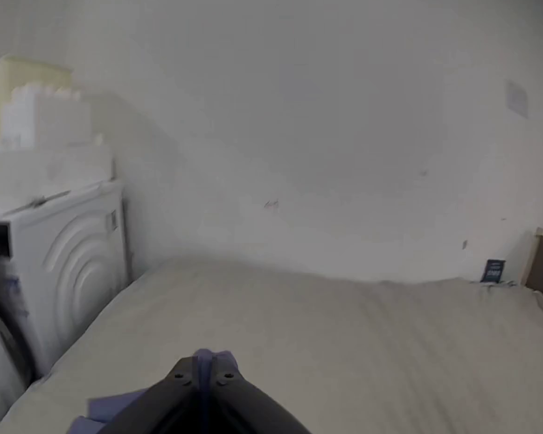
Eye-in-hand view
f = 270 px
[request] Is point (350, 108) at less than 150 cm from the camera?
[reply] yes
